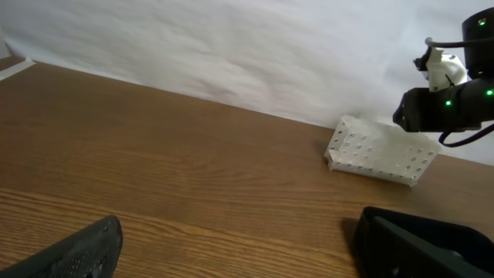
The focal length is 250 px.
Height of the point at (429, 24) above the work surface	279 millimeters
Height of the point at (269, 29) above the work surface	196 millimeters
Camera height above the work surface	257 millimeters
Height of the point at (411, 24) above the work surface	272 millimeters
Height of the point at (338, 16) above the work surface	253 millimeters
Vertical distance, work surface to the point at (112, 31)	116 millimeters
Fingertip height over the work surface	178 millimeters
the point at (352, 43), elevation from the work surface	209 millimeters
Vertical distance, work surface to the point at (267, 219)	0 millimeters
